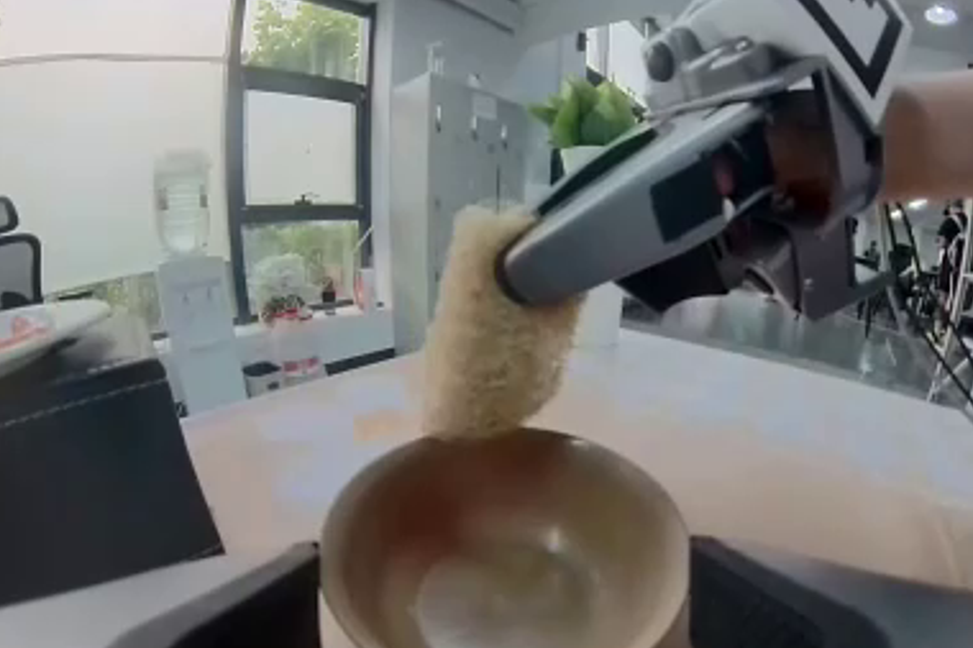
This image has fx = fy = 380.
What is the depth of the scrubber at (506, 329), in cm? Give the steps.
Real size ~ 5.4 cm
Edge pixels: (435, 312), (572, 345)
Apparent size = sqrt((572 - 435)**2 + (345 - 312)**2) = 141 px
Depth = focal length * real size / apparent size = 380 * 5.4 / 141 = 14.6 cm
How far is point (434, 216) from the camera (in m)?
2.194
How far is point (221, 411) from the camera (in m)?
0.264
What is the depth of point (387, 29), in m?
2.095
